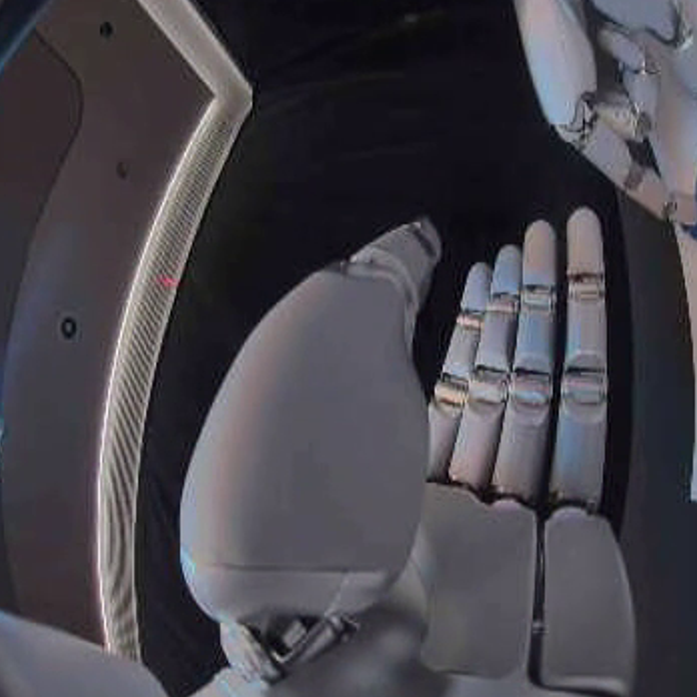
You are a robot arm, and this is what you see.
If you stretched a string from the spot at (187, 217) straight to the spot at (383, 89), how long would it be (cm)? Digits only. 117.9
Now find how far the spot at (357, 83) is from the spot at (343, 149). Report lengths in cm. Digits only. 30.7
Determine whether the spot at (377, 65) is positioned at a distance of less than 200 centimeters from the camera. Yes
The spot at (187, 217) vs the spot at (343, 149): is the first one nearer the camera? No
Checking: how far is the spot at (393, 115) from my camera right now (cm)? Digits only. 78.7
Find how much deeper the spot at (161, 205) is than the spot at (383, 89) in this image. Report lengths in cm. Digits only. 41.0
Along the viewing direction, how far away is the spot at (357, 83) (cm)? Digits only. 90.5
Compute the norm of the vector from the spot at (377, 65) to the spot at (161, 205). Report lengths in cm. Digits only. 125.1
